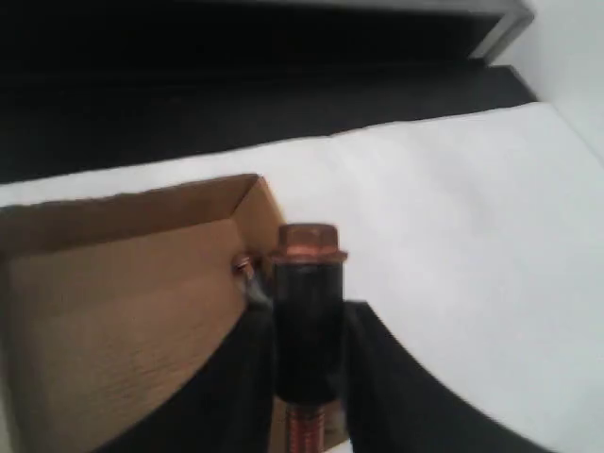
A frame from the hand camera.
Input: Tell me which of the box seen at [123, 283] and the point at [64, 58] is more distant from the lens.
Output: the point at [64, 58]
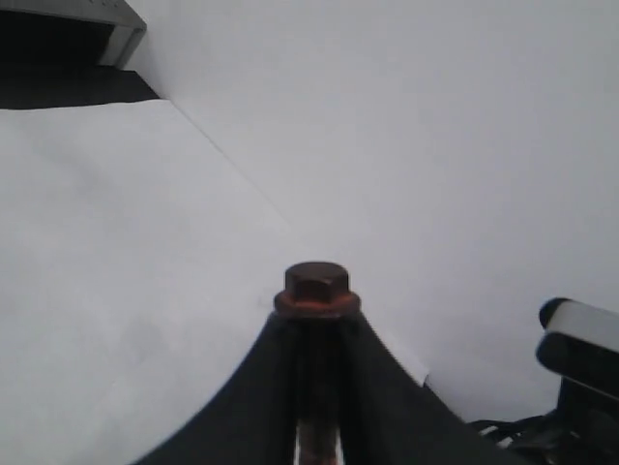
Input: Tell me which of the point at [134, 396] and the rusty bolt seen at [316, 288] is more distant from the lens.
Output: the point at [134, 396]
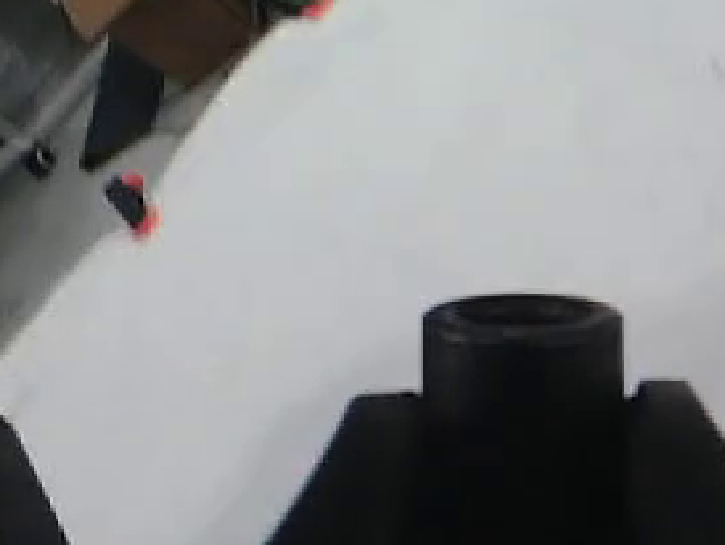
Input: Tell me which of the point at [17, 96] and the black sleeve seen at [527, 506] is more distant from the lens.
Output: the point at [17, 96]
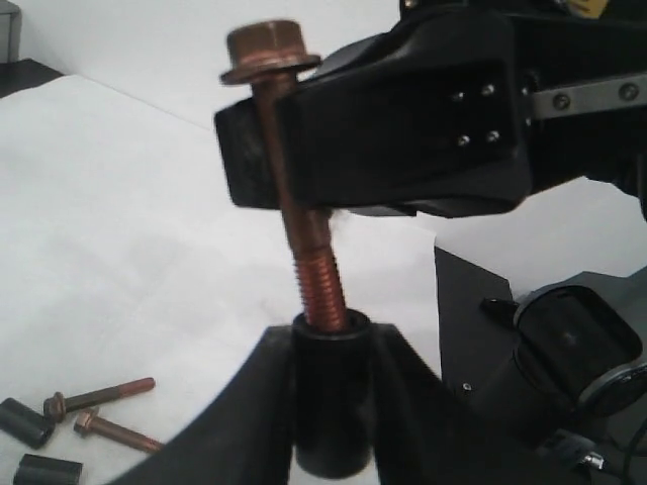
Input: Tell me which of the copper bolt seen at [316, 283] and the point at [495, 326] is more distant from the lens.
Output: the point at [495, 326]
